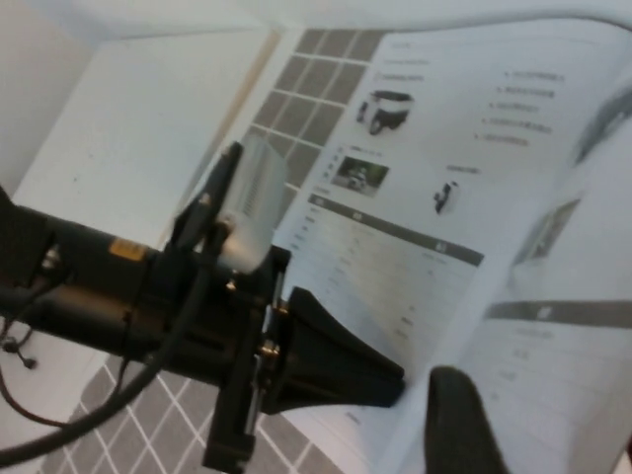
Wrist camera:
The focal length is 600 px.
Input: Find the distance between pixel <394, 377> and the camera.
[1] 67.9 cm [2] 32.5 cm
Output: [2]
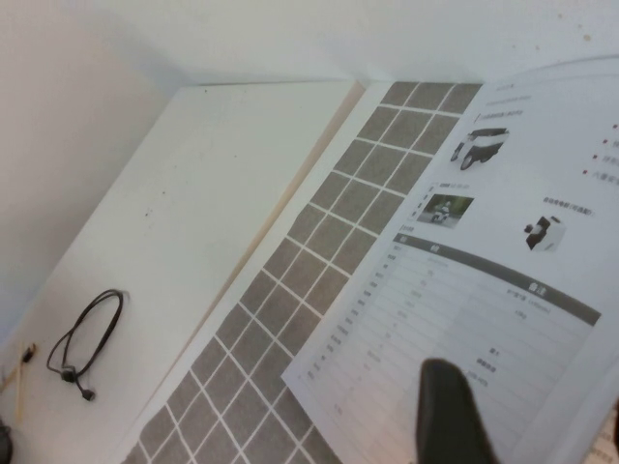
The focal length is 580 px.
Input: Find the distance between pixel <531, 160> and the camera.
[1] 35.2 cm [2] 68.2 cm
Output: [1]
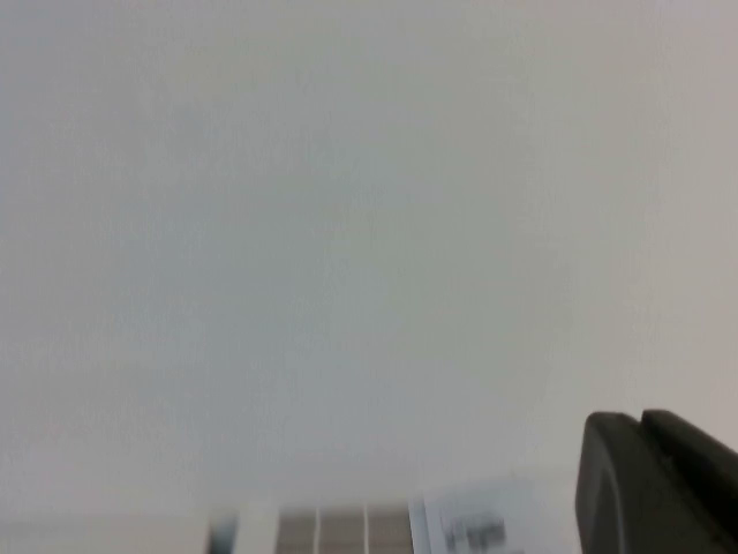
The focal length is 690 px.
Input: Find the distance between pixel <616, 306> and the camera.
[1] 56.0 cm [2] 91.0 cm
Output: [1]
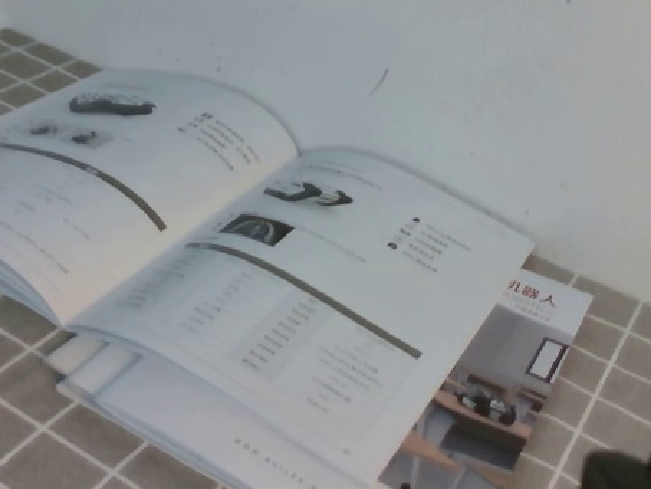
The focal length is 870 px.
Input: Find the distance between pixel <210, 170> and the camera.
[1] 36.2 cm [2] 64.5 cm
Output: [2]
